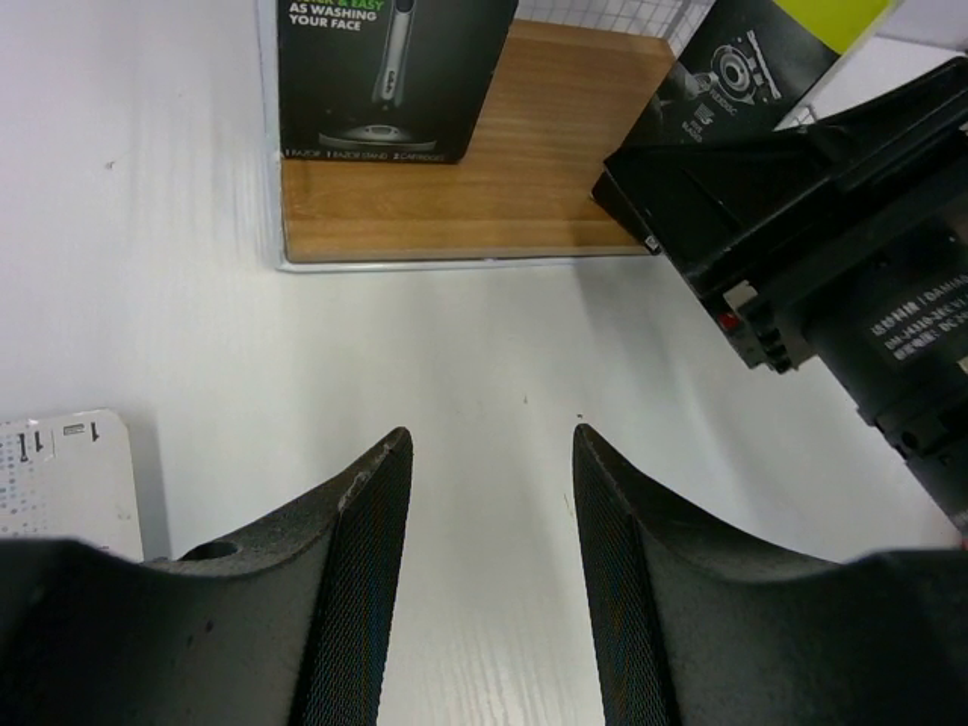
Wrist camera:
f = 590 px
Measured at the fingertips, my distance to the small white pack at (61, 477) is 15.9 centimeters.
